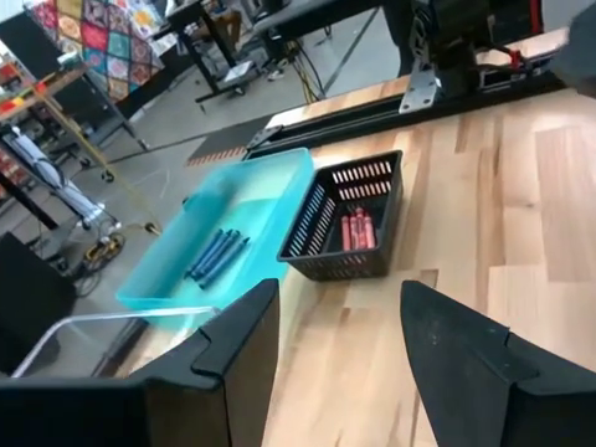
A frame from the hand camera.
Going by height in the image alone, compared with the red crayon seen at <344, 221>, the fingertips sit lower.
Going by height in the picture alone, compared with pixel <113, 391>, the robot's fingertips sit higher.
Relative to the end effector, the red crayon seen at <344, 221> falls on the right.
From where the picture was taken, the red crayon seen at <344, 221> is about 47.1 cm away.
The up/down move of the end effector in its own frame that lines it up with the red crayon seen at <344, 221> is 9.9 cm down.
